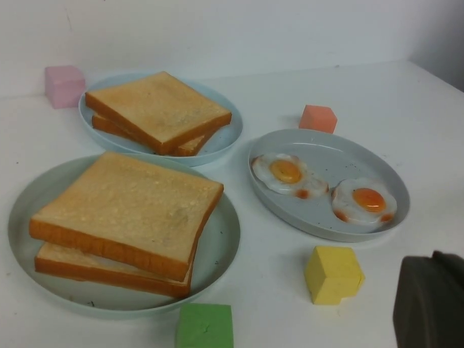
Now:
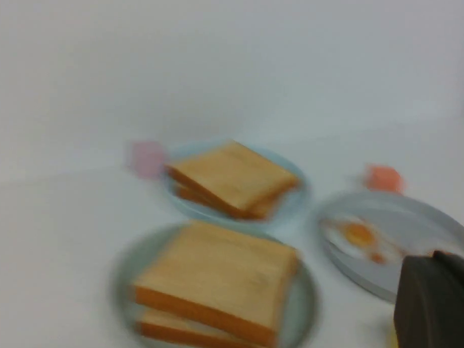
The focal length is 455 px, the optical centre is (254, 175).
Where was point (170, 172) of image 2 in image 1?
[89, 102]
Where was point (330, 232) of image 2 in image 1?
[258, 169]
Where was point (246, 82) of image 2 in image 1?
[176, 6]
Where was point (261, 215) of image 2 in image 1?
[188, 150]
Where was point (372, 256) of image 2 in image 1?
[299, 193]
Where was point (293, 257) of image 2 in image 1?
[217, 193]
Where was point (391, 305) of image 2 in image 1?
[314, 241]
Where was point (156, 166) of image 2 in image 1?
[75, 95]
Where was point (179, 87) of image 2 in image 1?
[98, 6]
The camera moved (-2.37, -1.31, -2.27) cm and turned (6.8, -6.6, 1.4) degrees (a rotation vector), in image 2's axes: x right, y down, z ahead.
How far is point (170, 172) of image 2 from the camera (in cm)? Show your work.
In image 1: (89, 102)
Lens distortion: small
Without the rotation = (89, 102) rotated by (-6.8, 6.6, -1.4) degrees = (147, 161)
Shift in x = 147 − 170 = -23 px
Pixels from centre = 147 − 254 = -107 px
Depth = (focal length × move right − pixels from centre × move ahead) / shift = (455 × (-2.37) − (-107) × (-2.27)) / (-23) = (-1078.35 − 242.89) / (-23) = -1321.24 / (-23) = 57.4 cm
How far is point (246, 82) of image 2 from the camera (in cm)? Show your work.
In image 1: (176, 6)
Lens distortion: small
Without the rotation = (176, 6) rotated by (-6.8, 6.6, -1.4) degrees = (228, 68)
Shift in x = 228 − 246 = -18 px
Pixels from centre = 228 − 254 = -26 px
Depth = (focal length × move right − pixels from centre × move ahead) / shift = (455 × (-2.37) − (-26) × (-2.27)) / (-18) = (-1078.35 − 59.02) / (-18) = -1137.37 / (-18) = 63.2 cm
